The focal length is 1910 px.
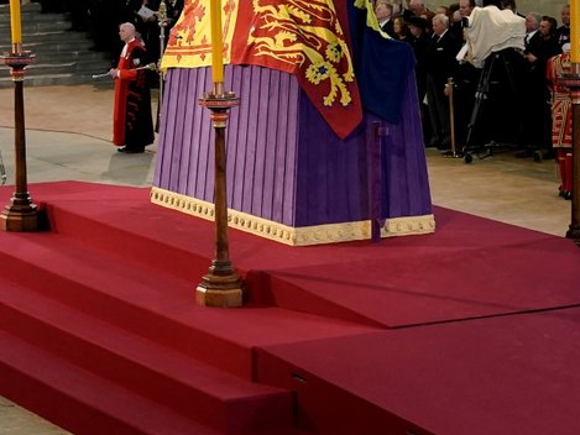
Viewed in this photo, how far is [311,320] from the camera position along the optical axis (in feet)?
32.4

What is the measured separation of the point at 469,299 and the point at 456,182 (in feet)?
25.0

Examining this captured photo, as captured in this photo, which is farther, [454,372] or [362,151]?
[362,151]

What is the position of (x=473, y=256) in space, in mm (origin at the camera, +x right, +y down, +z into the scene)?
(1007, 213, 10570)

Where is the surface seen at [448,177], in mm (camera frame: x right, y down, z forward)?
(1473, -375, 17827)

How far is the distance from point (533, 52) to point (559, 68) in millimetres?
1700

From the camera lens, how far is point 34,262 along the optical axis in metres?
11.6

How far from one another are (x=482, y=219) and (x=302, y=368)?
2.87 metres

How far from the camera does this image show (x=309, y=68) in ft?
35.4

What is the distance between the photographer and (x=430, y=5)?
23193mm

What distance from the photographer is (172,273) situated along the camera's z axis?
434 inches

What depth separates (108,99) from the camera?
23286mm

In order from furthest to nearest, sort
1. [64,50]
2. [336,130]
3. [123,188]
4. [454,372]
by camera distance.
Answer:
[64,50] → [123,188] → [336,130] → [454,372]

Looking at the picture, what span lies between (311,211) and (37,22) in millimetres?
15529

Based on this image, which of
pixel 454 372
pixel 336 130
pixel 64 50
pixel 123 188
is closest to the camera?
pixel 454 372

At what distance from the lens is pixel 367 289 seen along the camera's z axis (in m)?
10.0

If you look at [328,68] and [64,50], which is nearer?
[328,68]

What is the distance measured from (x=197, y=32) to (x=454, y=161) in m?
7.35

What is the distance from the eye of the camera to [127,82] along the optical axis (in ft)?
61.2

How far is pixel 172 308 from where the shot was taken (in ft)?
33.7

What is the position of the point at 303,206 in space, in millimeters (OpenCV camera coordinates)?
(77, -60, 10902)

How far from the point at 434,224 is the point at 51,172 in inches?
281

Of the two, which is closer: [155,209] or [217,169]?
[217,169]
